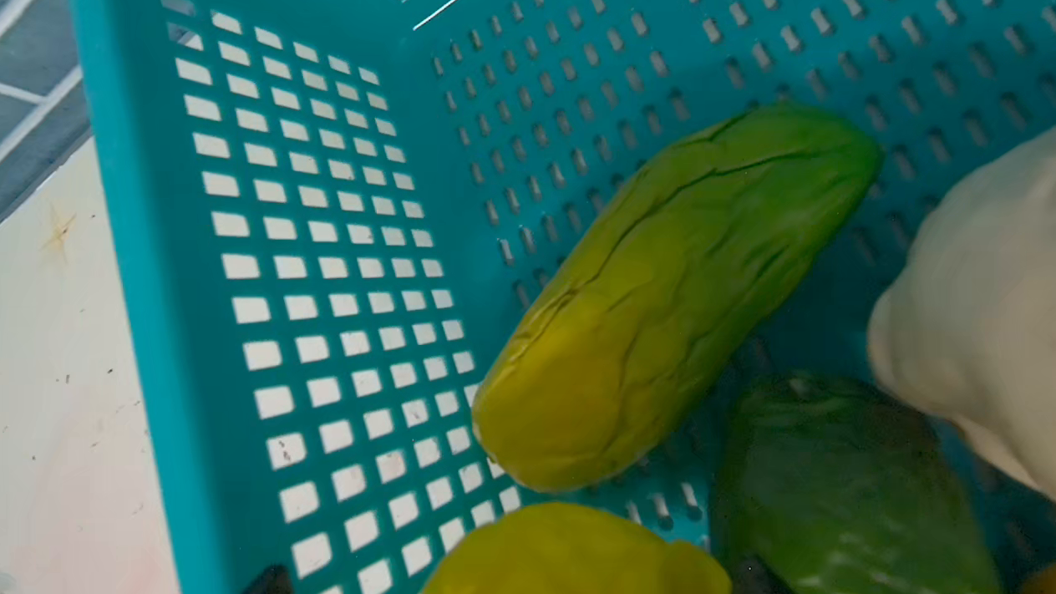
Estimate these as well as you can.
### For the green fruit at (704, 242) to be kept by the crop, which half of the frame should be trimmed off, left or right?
left

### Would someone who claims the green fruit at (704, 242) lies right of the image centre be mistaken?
no

